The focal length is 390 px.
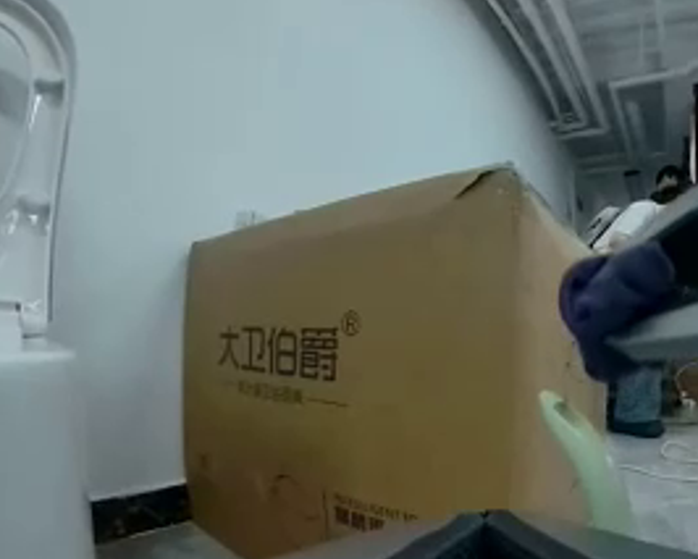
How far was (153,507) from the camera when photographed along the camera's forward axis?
2.755 feet

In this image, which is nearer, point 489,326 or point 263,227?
point 489,326

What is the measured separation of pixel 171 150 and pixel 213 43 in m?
0.324

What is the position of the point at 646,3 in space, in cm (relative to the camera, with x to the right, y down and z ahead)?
(187.6, -204.1, 196.8)

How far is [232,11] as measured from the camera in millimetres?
1050

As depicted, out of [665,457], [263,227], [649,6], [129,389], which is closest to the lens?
[263,227]

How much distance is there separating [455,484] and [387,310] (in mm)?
227

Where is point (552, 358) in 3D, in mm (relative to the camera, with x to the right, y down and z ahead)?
(242, 96, 430)

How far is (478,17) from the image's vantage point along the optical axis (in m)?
2.211

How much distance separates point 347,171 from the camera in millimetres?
1364

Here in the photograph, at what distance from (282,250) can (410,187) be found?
0.256 meters

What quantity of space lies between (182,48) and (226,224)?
1.482 ft

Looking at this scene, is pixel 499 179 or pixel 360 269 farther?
pixel 360 269

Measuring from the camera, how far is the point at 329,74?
1316mm

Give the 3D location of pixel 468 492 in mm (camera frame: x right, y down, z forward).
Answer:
(123, 241, 396)

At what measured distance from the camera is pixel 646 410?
130.5 cm

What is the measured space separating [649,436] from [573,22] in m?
2.915

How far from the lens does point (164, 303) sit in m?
0.923

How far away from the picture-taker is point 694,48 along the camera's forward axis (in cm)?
210.4

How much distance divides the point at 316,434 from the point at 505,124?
8.114ft

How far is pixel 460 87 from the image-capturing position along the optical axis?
78.04 inches

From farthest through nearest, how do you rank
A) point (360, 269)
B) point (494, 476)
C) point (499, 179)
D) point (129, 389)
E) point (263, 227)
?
point (129, 389)
point (263, 227)
point (360, 269)
point (499, 179)
point (494, 476)

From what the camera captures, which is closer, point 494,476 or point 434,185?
point 494,476
